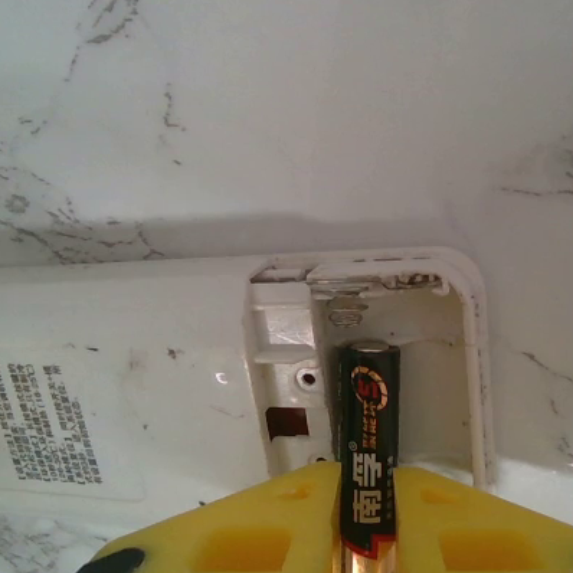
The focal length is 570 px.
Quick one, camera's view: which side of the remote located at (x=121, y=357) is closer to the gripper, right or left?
right

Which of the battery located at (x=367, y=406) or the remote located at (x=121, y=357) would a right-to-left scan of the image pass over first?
the battery

